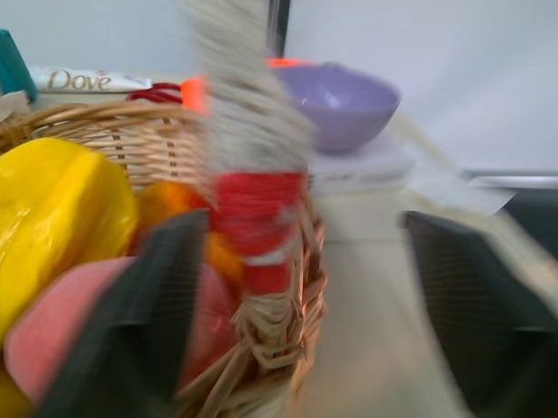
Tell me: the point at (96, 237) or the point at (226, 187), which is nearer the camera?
For the point at (96, 237) versus the point at (226, 187), closer to the camera is the point at (226, 187).
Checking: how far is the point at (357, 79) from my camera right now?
In camera coordinates, the point at (357, 79) has a depth of 14.3 in.
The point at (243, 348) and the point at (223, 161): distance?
Straight-line distance, the point at (243, 348) to the point at (223, 161): 2.0 in.
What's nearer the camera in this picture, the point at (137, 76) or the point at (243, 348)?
Between the point at (243, 348) and the point at (137, 76), the nearer to the camera turns out to be the point at (243, 348).
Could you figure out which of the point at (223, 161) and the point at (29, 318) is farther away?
Comparing the point at (223, 161) with the point at (29, 318), the object at greater depth is the point at (29, 318).
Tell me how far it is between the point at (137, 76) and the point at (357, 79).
In the real scene, the point at (137, 76) and the point at (357, 79) are separated by 11.2 in, point to point.
